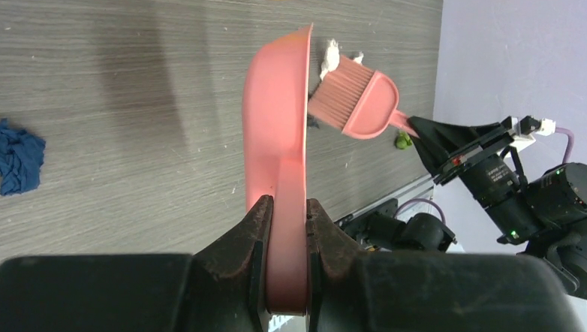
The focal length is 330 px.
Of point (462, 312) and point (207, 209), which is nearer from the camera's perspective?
point (462, 312)

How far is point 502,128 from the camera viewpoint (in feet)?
1.406

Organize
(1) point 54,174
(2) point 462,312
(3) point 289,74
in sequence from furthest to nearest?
(1) point 54,174
(3) point 289,74
(2) point 462,312

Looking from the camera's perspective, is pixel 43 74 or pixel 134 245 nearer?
pixel 43 74

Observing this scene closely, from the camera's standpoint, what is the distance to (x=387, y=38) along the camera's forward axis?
0.584 meters

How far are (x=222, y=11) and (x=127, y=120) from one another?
0.155 m

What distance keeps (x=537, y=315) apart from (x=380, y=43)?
60.2 centimetres

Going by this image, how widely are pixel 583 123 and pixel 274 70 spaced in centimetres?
73.7

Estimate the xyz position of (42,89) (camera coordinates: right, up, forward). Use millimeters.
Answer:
(-197, 60, 251)

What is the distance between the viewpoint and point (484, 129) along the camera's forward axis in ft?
1.422

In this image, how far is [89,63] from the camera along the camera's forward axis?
270 millimetres

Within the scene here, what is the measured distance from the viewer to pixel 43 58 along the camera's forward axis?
0.248 metres

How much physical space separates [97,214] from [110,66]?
0.441ft

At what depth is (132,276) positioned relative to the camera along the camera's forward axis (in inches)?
1.29

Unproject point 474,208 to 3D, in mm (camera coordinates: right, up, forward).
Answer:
(453, -106, 807)

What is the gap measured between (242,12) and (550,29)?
0.619 metres

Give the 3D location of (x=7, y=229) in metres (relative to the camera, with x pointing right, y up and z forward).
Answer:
(-0.225, -0.050, 0.251)

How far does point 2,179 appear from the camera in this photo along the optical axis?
244 millimetres

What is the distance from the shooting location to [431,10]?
2.258 ft

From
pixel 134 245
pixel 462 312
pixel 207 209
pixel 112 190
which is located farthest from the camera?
pixel 207 209

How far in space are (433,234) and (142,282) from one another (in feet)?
1.914

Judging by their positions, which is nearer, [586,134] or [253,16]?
[253,16]

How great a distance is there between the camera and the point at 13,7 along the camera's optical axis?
231 mm
